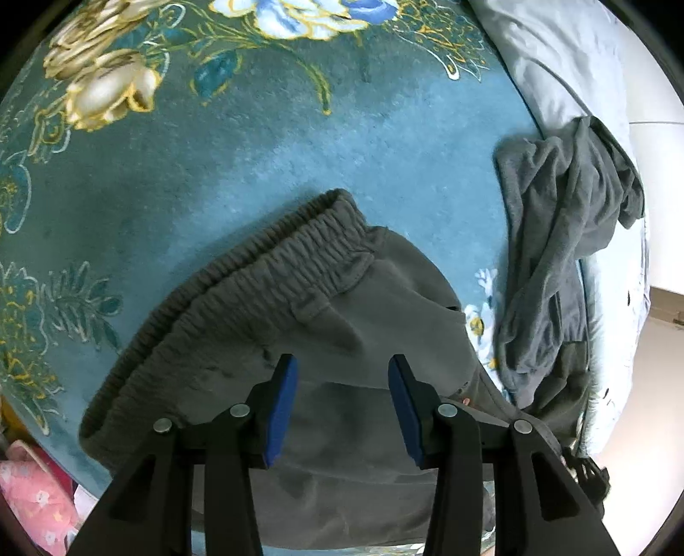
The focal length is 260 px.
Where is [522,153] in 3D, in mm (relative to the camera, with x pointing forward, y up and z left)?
(200, 149, -195)

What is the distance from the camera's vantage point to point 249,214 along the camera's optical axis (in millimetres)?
159

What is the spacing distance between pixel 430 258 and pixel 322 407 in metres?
0.145

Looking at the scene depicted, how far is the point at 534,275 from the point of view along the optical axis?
21.1cm

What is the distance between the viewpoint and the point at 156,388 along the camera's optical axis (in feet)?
0.417

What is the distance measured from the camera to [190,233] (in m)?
0.148

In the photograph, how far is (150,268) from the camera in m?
0.141

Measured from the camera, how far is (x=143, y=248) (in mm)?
137

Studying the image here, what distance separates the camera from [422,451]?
0.204 feet

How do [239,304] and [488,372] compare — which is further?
[488,372]

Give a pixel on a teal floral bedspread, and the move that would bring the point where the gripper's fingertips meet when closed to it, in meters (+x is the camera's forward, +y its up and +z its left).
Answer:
(213, 162), offset (0.014, 0.122, 0.086)

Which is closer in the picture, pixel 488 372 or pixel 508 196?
pixel 508 196

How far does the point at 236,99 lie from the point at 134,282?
0.148 m

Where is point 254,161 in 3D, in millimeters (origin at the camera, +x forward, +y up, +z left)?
(153, 89, 59)

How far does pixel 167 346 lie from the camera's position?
0.126 meters

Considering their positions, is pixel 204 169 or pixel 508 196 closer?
pixel 204 169

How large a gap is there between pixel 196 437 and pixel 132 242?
0.143m

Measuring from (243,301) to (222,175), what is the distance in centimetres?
8.8
